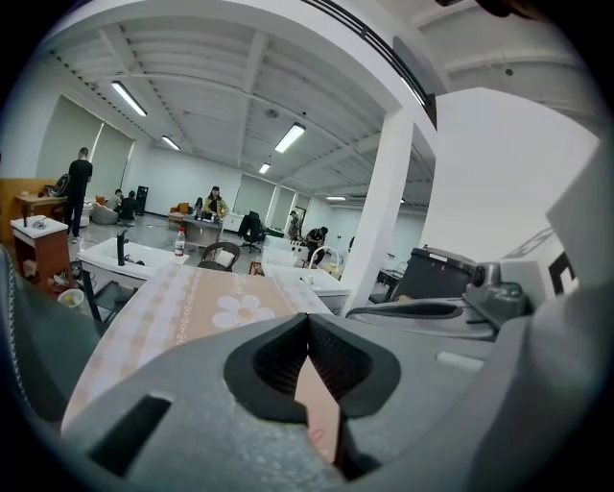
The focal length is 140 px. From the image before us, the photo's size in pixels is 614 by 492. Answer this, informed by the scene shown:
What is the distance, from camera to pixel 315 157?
336.7 centimetres

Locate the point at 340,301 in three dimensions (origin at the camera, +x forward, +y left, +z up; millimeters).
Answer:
(1224, -292, -510)

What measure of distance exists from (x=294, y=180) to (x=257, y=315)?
516.6 cm

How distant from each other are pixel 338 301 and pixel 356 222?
3.675 metres

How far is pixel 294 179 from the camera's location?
15.977ft

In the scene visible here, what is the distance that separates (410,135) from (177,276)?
6.731ft

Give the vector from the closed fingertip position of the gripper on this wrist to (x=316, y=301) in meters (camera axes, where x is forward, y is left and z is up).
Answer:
(0.463, -0.028, -0.183)

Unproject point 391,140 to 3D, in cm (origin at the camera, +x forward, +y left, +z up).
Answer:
(112.0, -82.8, 101.4)

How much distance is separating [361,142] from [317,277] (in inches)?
97.29

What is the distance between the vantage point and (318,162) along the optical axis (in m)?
3.426

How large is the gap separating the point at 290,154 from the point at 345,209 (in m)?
2.532

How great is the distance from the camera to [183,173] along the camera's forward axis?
3702mm

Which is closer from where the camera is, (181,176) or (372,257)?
(372,257)

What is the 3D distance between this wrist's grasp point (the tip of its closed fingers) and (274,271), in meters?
1.168

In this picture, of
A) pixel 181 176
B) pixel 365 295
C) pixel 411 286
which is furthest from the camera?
pixel 181 176

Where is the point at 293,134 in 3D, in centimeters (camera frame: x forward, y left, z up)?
(201.8, 23.2, 179.3)

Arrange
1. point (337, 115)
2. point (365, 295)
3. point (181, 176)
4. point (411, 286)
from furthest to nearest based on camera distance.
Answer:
point (181, 176)
point (337, 115)
point (365, 295)
point (411, 286)

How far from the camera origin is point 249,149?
3.592 metres

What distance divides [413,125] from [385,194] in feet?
3.555

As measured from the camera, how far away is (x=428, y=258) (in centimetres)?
95.3

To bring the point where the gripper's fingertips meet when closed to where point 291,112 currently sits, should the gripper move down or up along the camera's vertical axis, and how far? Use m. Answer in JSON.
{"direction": "up", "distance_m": 1.937}

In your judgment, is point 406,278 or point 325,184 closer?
point 406,278

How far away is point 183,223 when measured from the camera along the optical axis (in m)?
2.374

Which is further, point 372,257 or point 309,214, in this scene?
point 309,214

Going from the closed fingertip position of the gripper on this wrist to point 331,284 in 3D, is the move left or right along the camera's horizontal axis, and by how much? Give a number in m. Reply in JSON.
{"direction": "right", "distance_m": 0.209}

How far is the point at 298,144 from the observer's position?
9.647ft

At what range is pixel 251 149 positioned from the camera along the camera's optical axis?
3.591 metres
